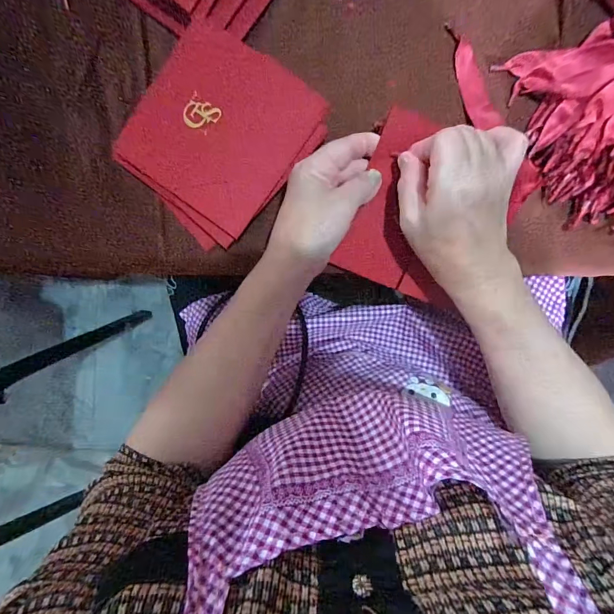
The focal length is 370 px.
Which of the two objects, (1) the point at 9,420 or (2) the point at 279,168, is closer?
(2) the point at 279,168

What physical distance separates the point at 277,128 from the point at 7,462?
3.538 feet

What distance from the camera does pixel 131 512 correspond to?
0.24 m

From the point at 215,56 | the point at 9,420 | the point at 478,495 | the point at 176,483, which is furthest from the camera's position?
the point at 9,420

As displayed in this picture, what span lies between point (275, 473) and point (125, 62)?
40.5 centimetres

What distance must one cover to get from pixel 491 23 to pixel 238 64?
232 mm

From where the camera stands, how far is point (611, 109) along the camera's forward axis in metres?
0.29

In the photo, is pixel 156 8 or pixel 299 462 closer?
pixel 299 462

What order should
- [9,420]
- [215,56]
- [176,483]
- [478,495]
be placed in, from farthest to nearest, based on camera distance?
1. [9,420]
2. [215,56]
3. [176,483]
4. [478,495]

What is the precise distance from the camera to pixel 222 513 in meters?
0.21

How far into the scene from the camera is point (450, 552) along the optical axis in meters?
0.19

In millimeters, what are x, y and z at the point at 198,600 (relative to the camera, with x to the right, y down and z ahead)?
(-48, 130, 163)

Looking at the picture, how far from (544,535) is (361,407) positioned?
0.13 m

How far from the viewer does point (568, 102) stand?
315 millimetres

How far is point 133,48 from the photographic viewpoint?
1.191ft

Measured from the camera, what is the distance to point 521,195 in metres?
0.32

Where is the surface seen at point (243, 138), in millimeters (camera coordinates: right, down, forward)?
(-56, -149, 325)

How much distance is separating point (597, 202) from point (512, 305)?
13.8cm

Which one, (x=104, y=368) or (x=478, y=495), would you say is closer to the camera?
(x=478, y=495)

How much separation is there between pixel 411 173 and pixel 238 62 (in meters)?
0.18

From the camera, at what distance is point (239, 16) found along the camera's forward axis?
32.9 cm

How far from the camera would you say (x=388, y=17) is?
13.49 inches

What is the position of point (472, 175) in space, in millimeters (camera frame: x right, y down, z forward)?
(112, -89, 251)
